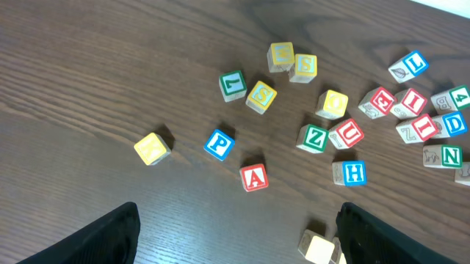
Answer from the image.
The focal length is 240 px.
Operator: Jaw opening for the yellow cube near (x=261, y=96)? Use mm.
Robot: The span of the yellow cube near (x=261, y=96) from edge to edge is 30 mm.
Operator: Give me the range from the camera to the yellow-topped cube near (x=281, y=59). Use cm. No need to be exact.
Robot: From where the picture was taken, the yellow-topped cube near (x=281, y=59) is about 32 cm away.
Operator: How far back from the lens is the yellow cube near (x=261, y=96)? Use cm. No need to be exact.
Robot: The yellow cube near (x=261, y=96) appears at a camera distance of 31 cm.
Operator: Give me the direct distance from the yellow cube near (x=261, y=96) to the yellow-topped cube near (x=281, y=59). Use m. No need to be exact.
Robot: A straight line from the yellow cube near (x=261, y=96) to the yellow-topped cube near (x=281, y=59) would be 0.06 m long.
